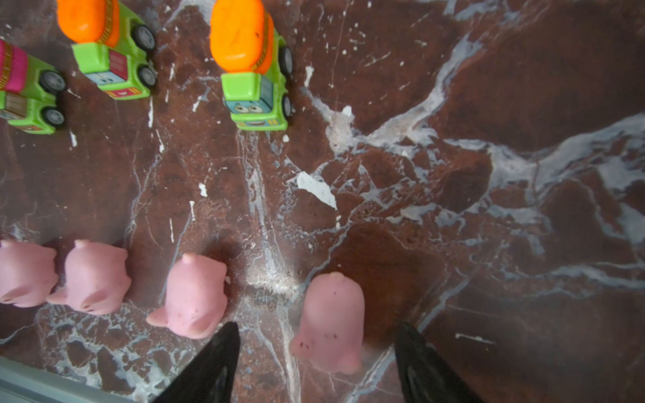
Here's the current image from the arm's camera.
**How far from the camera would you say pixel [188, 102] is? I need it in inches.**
5.7

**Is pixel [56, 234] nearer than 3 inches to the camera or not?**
Nope.

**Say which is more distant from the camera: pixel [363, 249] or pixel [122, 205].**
pixel [122, 205]

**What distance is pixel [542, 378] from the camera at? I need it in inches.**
4.2

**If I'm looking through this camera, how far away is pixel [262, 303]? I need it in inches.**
5.5

